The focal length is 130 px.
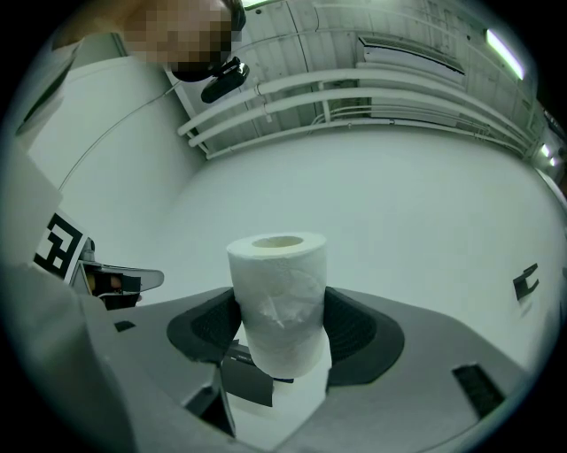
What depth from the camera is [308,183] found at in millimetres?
654

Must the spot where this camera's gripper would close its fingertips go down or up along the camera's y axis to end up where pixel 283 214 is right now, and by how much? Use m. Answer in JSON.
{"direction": "up", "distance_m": 0.098}

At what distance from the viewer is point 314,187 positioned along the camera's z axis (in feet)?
2.053

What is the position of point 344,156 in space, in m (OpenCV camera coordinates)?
(0.365, -0.423, 0.729)

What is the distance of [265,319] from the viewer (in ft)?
0.228

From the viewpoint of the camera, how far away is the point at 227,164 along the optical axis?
1144 mm

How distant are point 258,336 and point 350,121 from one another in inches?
54.18

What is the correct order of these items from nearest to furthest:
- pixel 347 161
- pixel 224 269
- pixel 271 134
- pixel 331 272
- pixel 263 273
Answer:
pixel 263 273, pixel 331 272, pixel 224 269, pixel 347 161, pixel 271 134

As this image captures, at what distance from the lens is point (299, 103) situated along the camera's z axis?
2.819 feet

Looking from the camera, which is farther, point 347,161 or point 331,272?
point 347,161

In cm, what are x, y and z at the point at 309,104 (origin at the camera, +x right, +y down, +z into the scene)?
(25.1, -120.8, 106.6)

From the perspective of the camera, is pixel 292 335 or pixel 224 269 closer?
pixel 292 335

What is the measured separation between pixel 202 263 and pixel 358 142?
1193mm

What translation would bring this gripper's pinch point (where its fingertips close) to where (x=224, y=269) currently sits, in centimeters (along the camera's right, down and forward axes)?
(-22.6, 12.0, 37.5)

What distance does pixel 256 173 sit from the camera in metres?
0.858

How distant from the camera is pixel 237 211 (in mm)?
673

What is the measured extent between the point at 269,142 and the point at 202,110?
0.836 meters

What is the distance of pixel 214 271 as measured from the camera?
48.8 centimetres

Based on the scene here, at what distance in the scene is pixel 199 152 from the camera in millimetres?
1363

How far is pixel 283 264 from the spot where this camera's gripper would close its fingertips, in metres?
0.054

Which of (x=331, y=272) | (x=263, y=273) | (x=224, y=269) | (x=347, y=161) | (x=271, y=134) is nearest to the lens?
(x=263, y=273)

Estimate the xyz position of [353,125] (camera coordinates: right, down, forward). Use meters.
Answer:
(0.656, -0.947, 1.012)

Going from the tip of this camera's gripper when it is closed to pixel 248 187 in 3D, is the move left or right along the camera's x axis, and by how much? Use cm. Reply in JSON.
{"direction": "left", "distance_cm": 21.3}

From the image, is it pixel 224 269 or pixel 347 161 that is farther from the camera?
pixel 347 161

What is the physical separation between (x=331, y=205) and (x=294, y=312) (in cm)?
51.6

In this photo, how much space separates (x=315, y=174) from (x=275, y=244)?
2.211 ft
